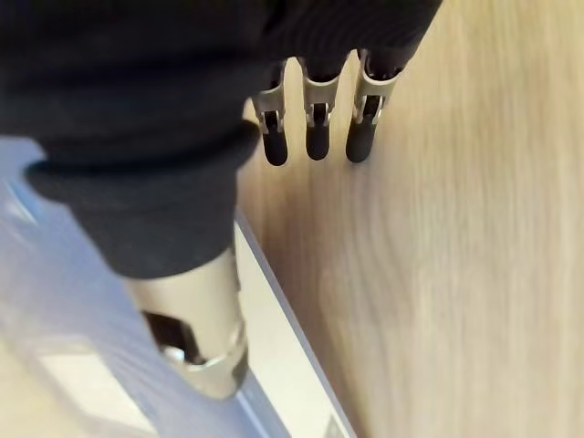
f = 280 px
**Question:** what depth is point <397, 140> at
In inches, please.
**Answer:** 5.0 in

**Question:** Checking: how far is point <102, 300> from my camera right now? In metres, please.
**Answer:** 0.164 m

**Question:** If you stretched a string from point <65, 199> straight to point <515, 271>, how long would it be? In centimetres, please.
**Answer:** 12.9 cm

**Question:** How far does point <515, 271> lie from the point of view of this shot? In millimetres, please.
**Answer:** 97 mm

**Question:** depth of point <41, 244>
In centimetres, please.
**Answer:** 15.7 cm

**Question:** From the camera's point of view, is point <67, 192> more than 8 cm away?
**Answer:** no

